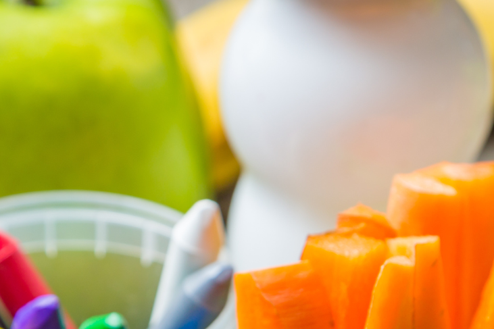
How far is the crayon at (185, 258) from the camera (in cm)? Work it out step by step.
Opposite edges: (204, 199), (156, 323)
True span ≈ 2.4 cm
Span in the image = sqrt((204 - 156)^2 + (323 - 199)^2) = 133 px
Focal length ≈ 3970 px
Depth = focal length * true span / span in the image = 3970 * 2.4 / 133 = 71.6 cm
